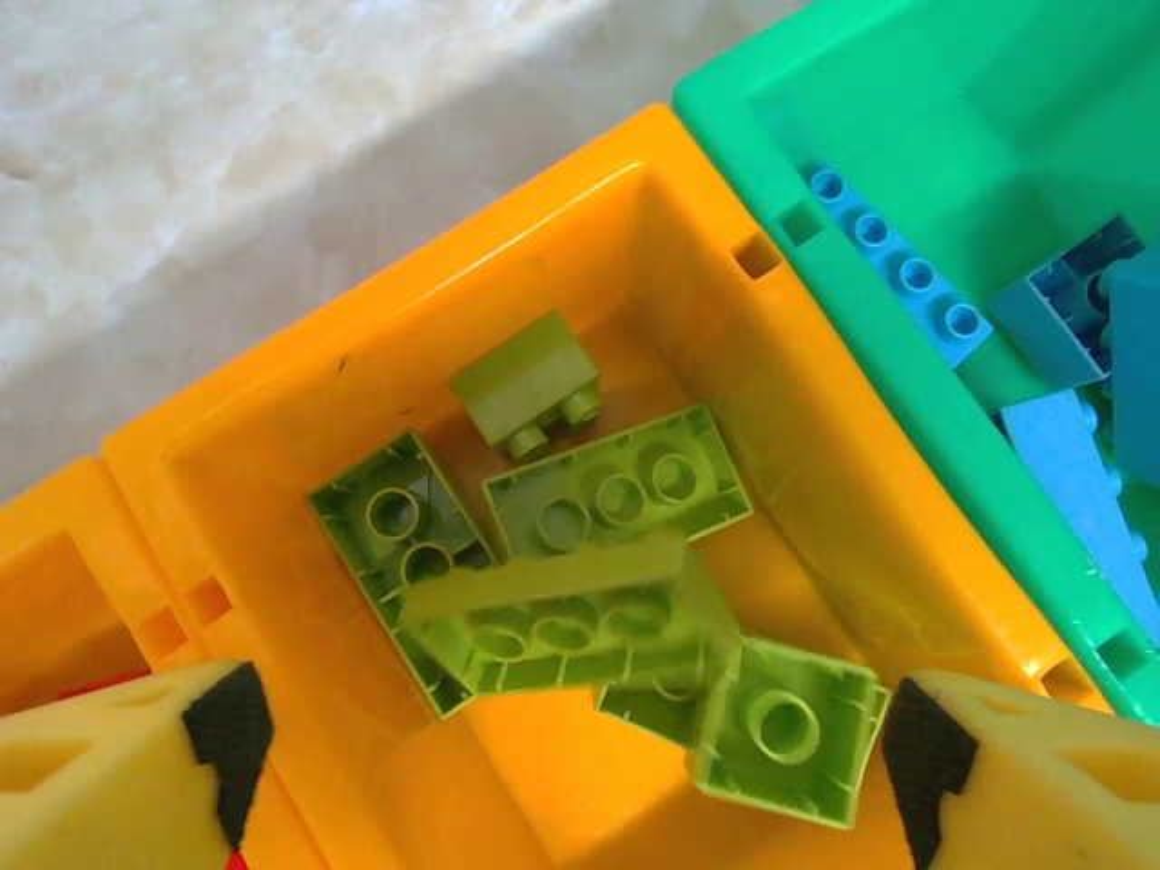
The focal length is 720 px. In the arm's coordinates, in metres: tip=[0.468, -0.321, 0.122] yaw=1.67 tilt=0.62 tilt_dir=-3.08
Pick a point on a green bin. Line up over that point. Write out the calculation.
Green bin: pixel (798, 111)
Going straight down, the gripper lands at: (567, 654)
Gap right in the image ≈ 0.046 m
Gap up in the image ≈ 0.110 m
Image right, in the arm's axes = (cos(yaw), sin(yaw)) = (cos(1.67), sin(1.67)) = (-0.099, 0.995)
Image up, in the arm's axes = (-sin(yaw), cos(yaw)) = (-0.995, -0.099)
Move = gap right * image right + gap up * image up = 0.046 * (-0.099, 0.995) + 0.110 * (-0.995, -0.099) = (-0.114, 0.035) m
Target = tip + move = (0.468, -0.321) + (-0.114, 0.035) = (0.354, -0.286) m
Distance to move = sqrt((-0.114)^2 + 0.035^2) = 0.119 m
Lined up before moving (within 0.02 m)? 0.119 >= 0.02, so no
